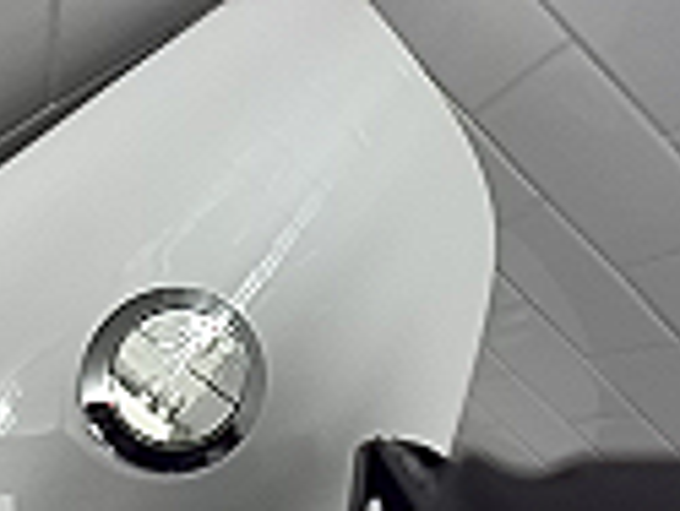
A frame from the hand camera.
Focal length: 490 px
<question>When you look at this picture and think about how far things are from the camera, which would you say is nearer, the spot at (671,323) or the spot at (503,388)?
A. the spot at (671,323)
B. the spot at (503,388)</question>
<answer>A.</answer>
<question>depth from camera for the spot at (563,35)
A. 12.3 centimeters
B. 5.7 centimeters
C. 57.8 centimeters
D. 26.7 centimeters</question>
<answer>D.</answer>
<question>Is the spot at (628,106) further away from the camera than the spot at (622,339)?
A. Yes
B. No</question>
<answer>B.</answer>
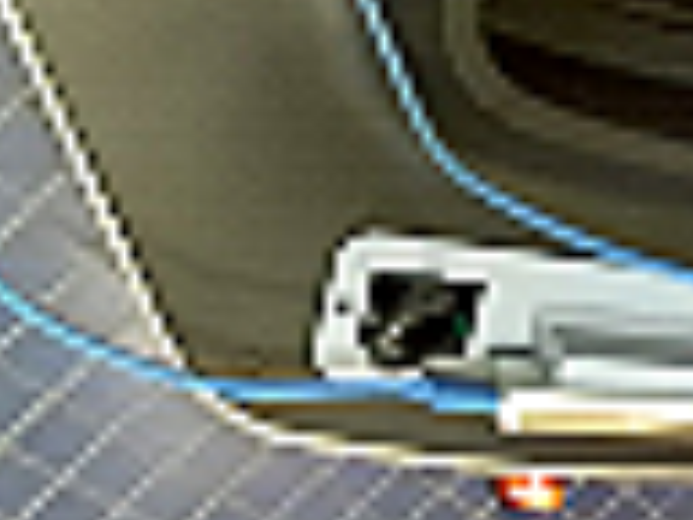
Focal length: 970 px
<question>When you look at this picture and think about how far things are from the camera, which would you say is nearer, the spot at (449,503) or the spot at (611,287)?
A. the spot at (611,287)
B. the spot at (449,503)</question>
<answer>A.</answer>
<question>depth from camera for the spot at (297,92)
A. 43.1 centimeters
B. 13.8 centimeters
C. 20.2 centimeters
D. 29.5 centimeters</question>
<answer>D.</answer>
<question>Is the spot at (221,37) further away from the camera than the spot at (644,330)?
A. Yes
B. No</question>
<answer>B.</answer>
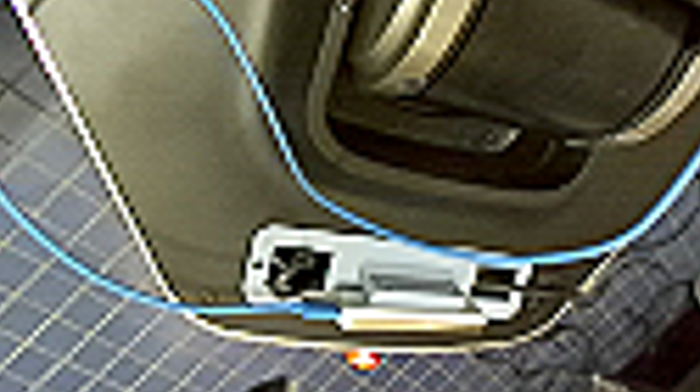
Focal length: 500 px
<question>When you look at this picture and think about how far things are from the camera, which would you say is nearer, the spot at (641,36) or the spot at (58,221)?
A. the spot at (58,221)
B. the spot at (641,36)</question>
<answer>B.</answer>
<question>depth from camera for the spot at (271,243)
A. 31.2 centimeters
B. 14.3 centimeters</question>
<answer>A.</answer>
